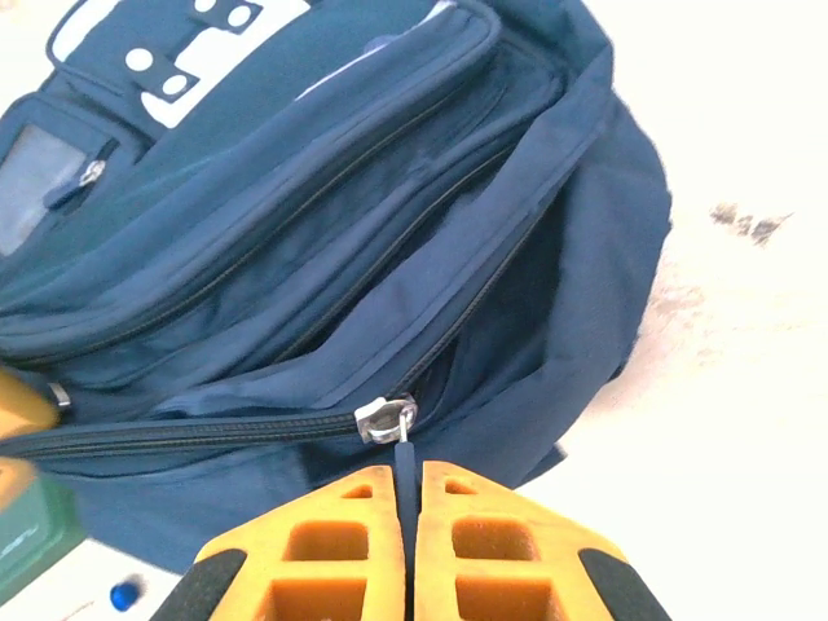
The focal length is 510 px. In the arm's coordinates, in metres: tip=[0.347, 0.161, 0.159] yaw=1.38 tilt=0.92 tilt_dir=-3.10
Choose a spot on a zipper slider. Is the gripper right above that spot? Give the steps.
Zipper slider: pixel (383, 421)
Where the gripper would land: (511, 515)
Offset right in the picture ≈ -0.011 m
Offset up in the picture ≈ 0.016 m
Picture right, in the arm's axes = (cos(yaw), sin(yaw)) = (cos(1.38), sin(1.38)) = (0.190, 0.982)
Picture up, in the arm's axes = (-sin(yaw), cos(yaw)) = (-0.982, 0.190)
Move = offset right × picture right + offset up × picture up = -0.011 × (0.190, 0.982) + 0.016 × (-0.982, 0.190) = (-0.018, -0.008) m
Target = tip + move = (0.347, 0.161) + (-0.018, -0.008) = (0.329, 0.153) m
Distance to move = √((-0.018)² + (-0.008)²) = 0.01970 m
Lined up (within 0.02 m)? 0.01970 < 0.02, so yes
